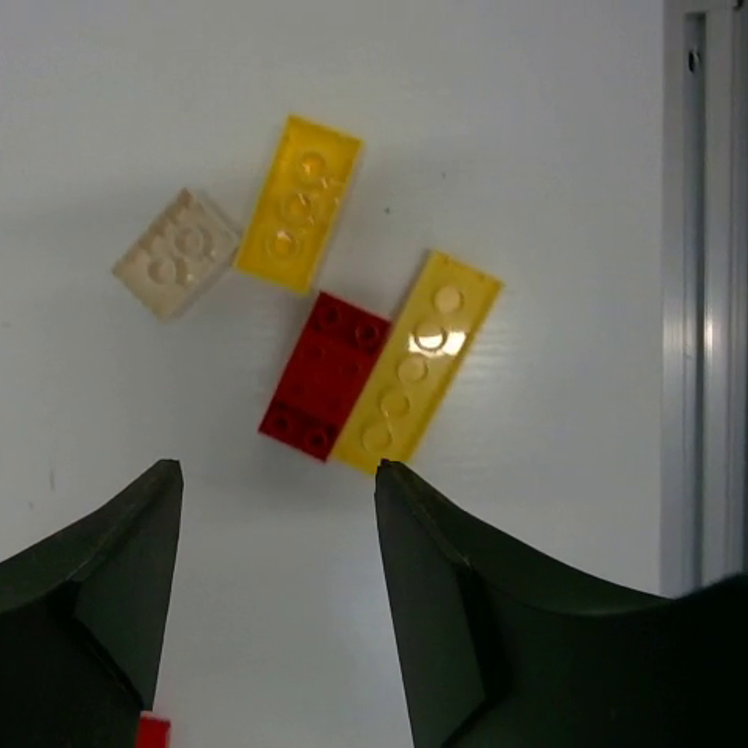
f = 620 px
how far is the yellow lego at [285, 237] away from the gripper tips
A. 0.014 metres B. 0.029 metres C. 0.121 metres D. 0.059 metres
C.
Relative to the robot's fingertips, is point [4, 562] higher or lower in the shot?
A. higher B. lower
B.
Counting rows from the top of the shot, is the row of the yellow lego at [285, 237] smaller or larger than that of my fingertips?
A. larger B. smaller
B.
